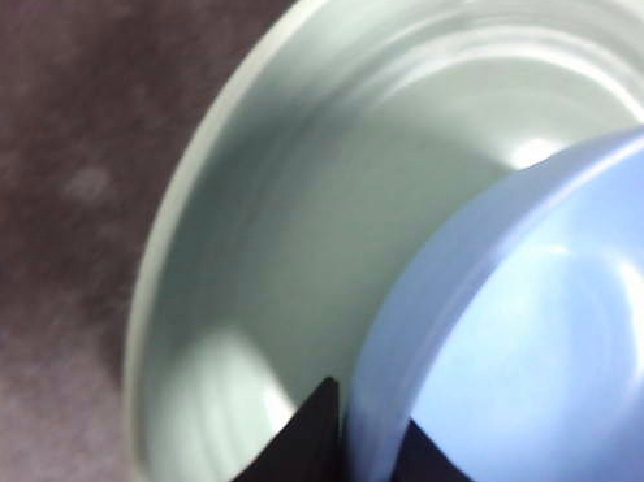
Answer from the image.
The spot at pixel (456, 334) lies at roughly 15.4cm from the camera.
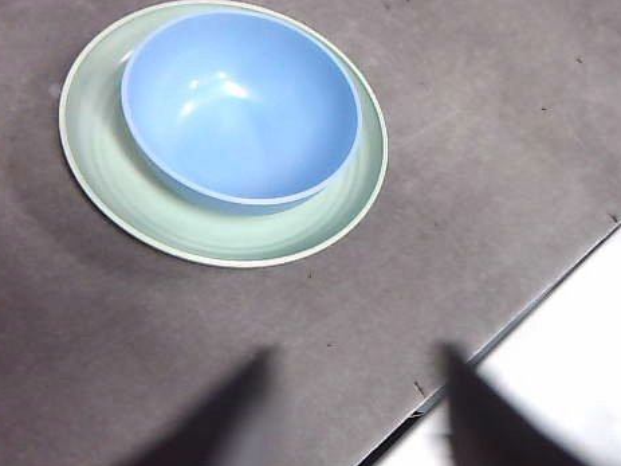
The spot at pixel (523, 121) lies at roughly 48.5cm from the camera.
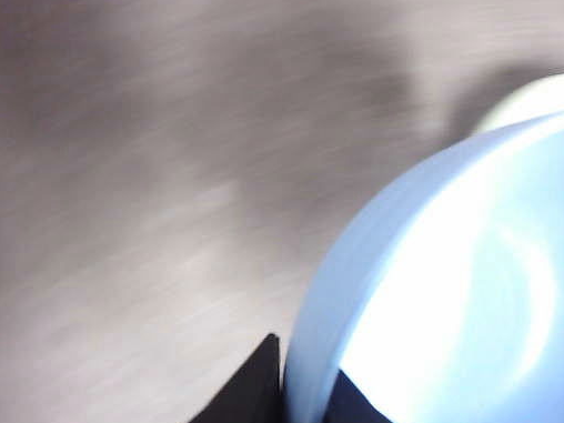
The spot at pixel (460, 383) lies at roughly 15.7cm from the camera.
